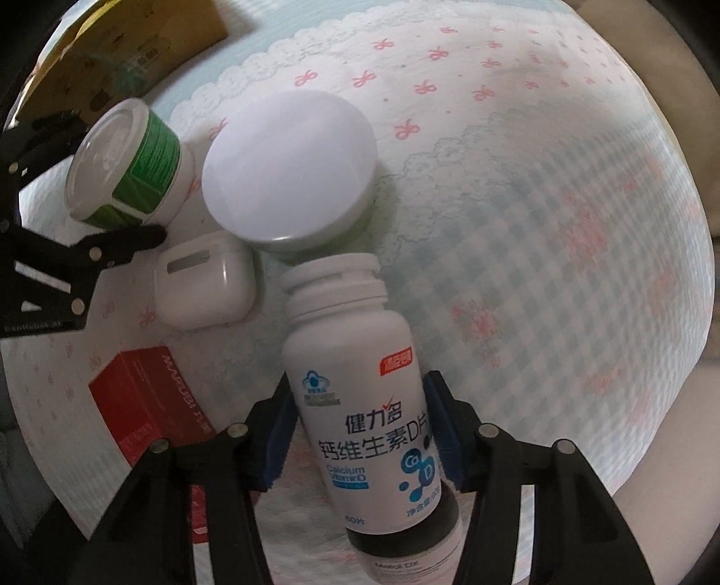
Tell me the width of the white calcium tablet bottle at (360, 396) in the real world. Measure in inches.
1.7 in.
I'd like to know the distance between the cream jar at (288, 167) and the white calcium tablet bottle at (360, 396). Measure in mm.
75 mm.
